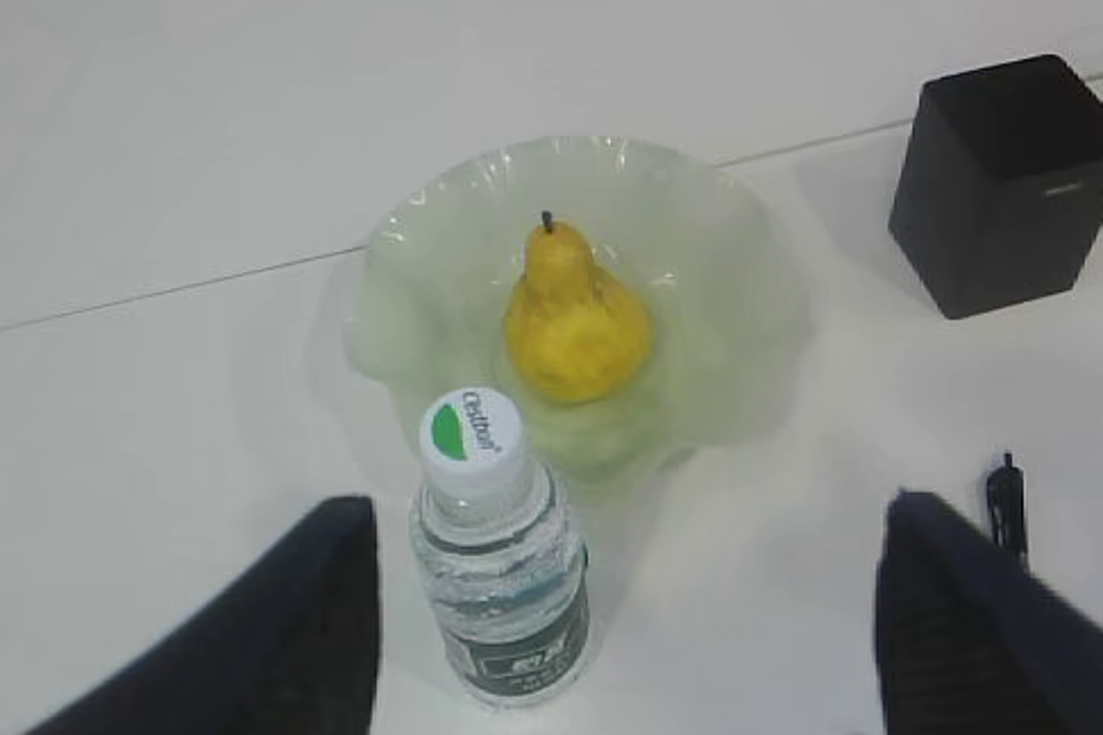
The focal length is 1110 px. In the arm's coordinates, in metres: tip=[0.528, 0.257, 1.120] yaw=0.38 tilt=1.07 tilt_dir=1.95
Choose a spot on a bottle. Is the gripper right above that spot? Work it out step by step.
Bottle: pixel (498, 552)
Spot straight below the gripper: below the image
Gap right in the image ≈ -0.037 m
Gap up in the image ≈ 0.113 m
Image right, in the arm's axes = (cos(yaw), sin(yaw)) = (cos(0.38), sin(0.38)) = (0.929, 0.371)
Image up, in the arm's axes = (-sin(yaw), cos(yaw)) = (-0.371, 0.929)
Move = gap right × image right + gap up × image up = -0.037 × (0.929, 0.371) + 0.113 × (-0.371, 0.929) = (-0.076, 0.091) m
New position = tip + move = (0.528, 0.257) + (-0.076, 0.091) = (0.452, 0.348) m
Length of the move = √((-0.076)² + 0.091²) = 0.119 m
Lined up (within 0.02 m)? 0.119 ≥ 0.02, so no
